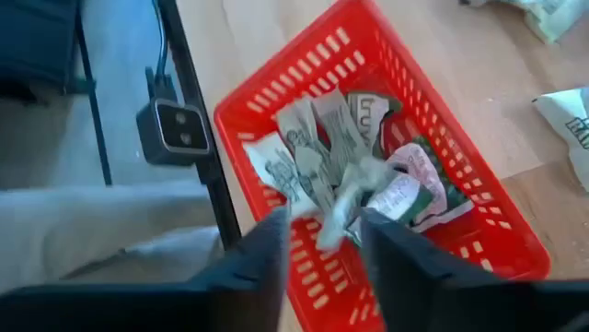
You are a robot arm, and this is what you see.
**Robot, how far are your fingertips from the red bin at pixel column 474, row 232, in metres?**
0.103 metres away.

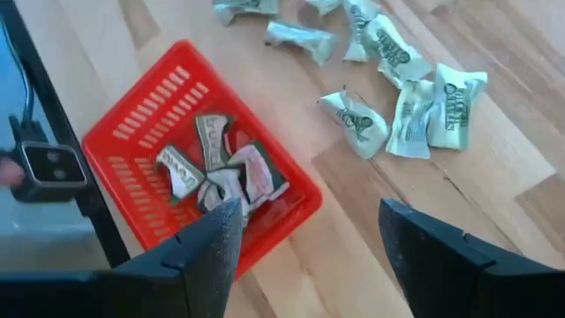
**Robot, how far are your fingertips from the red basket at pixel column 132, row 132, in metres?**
0.185 metres away.

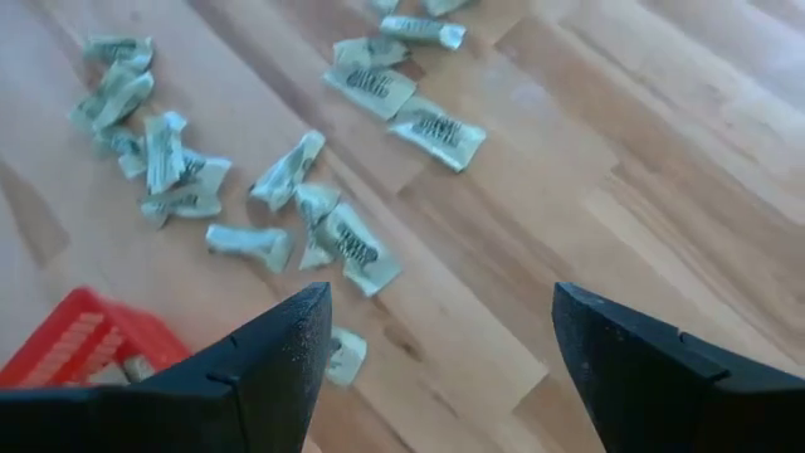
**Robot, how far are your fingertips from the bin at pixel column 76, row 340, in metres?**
0.249 metres away.

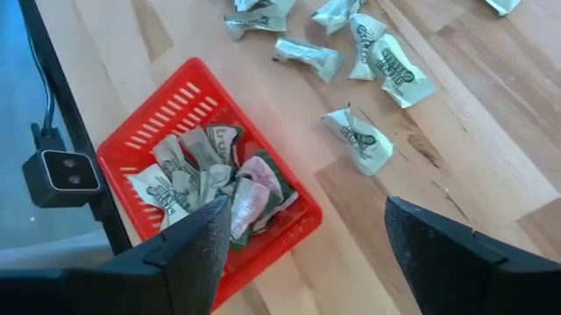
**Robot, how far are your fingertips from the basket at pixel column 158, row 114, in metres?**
0.171 metres away.

